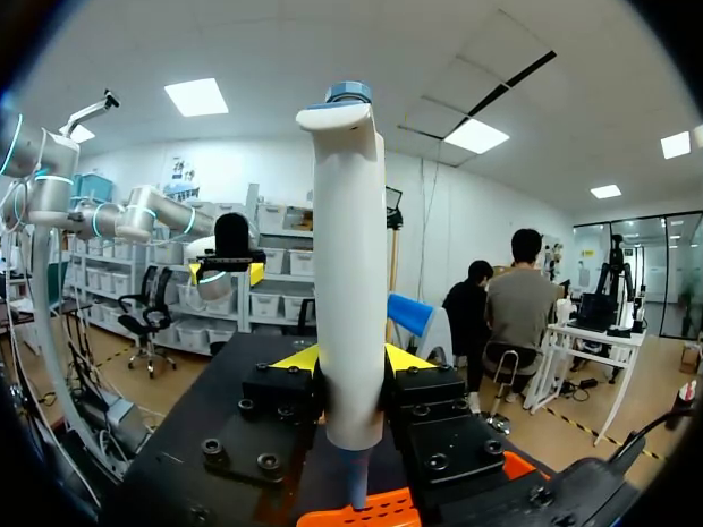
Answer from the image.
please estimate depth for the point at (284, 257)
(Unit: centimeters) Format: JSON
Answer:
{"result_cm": 224.0}
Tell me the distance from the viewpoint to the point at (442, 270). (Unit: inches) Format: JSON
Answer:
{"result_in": 120.2}
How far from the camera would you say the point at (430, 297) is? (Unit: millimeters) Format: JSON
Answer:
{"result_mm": 3003}
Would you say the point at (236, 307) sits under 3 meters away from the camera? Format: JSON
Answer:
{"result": true}
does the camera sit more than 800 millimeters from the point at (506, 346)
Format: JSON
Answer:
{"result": true}
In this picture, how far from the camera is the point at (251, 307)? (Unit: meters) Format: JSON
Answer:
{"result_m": 2.167}
